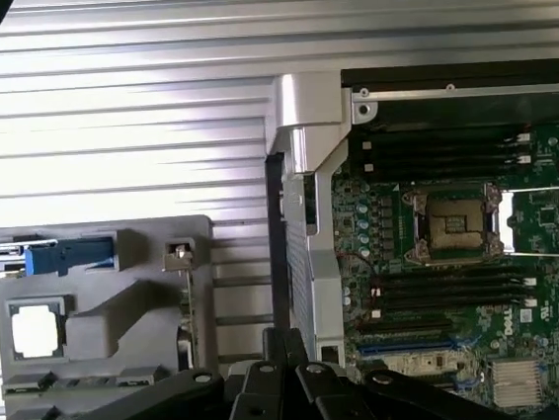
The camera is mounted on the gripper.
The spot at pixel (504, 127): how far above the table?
It's 2.2 cm up.
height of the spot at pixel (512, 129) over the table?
It's 2.4 cm up.
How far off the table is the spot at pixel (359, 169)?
It's 2.0 cm up.
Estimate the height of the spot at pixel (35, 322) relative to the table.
Its height is 2.2 cm.
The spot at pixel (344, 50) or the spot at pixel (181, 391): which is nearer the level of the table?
The spot at pixel (344, 50) is lower.
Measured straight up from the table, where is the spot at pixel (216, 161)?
Its height is 0.0 cm.
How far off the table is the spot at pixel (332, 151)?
Its height is 15.9 cm.
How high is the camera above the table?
The camera is at 38.9 cm.
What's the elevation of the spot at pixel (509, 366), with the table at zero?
It's 1.8 cm up.
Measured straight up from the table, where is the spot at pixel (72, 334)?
Its height is 14.7 cm.
